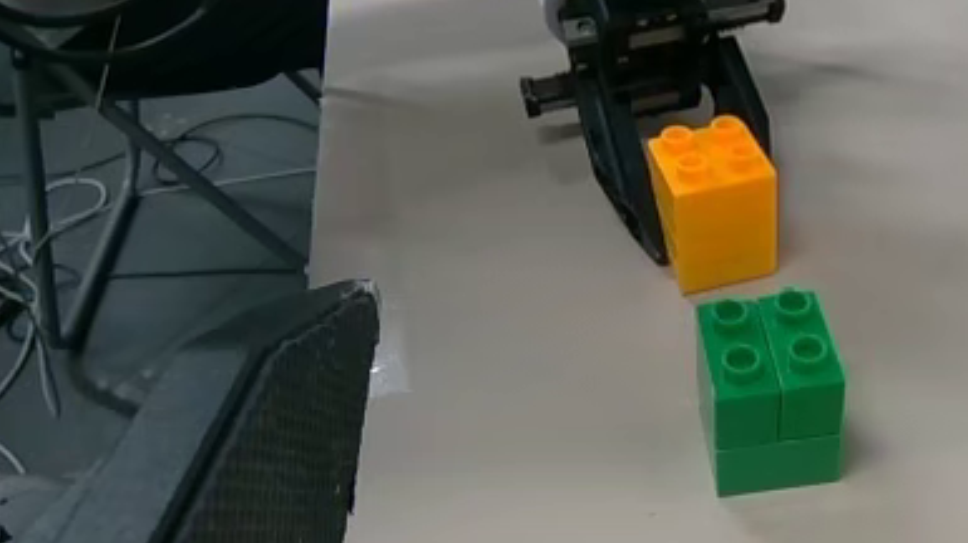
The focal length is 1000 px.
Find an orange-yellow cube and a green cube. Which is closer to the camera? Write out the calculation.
Orange-yellow cube: at (715, 177), depth: about 28.0 cm
Green cube: at (793, 315), depth: about 23.4 cm
Depths: 23.4 < 28.0
Answer: green cube
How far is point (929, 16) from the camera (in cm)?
41.9
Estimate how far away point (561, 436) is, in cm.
26.3
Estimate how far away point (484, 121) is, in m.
0.387
